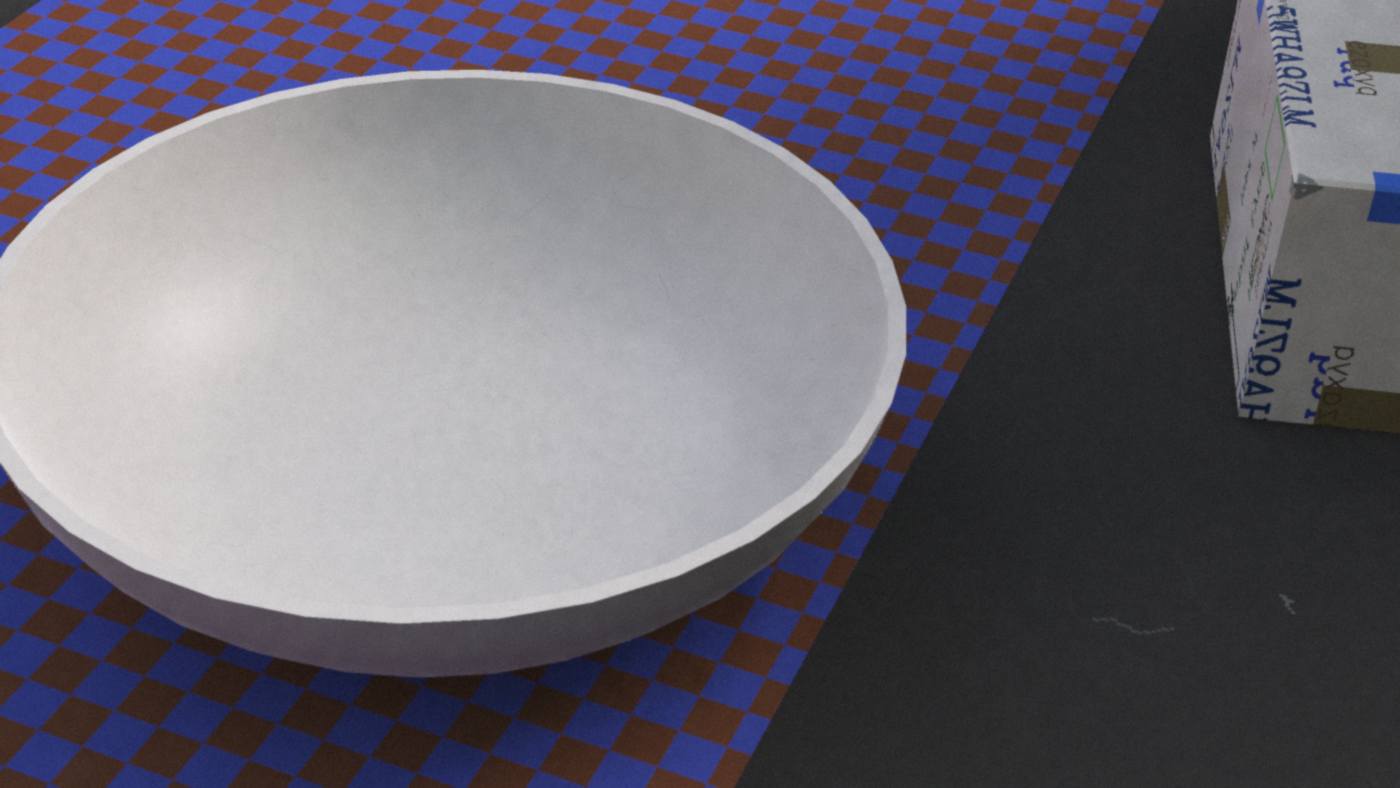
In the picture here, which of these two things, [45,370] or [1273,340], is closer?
[45,370]

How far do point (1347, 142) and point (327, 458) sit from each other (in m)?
0.192

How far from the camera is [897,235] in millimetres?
450

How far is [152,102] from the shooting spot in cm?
48.4

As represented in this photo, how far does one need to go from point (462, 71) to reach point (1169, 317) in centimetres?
15.0

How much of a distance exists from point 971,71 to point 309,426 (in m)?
0.199

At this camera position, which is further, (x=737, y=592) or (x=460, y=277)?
(x=460, y=277)

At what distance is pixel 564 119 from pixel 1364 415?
0.164 meters

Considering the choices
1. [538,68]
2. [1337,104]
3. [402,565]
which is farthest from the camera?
[538,68]

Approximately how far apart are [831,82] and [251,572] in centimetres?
20.7

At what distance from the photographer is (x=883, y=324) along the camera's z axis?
1.174ft

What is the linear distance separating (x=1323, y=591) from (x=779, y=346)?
0.345ft

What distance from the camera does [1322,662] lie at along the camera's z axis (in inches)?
13.90

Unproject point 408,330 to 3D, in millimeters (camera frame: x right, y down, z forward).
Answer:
(-57, -12, 411)

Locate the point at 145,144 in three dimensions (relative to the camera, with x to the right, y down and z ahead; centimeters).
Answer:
(-10.3, -4.6, 39.2)

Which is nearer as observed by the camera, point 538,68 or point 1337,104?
point 1337,104

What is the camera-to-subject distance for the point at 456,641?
0.985 feet

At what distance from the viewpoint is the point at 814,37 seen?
0.517m

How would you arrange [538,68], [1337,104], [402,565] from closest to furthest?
[402,565] → [1337,104] → [538,68]

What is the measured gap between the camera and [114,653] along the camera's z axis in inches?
13.65

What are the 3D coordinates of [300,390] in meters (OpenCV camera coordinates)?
(-0.075, -0.001, 0.395)

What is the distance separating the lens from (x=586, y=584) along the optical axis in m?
0.356

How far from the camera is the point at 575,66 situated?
503 mm
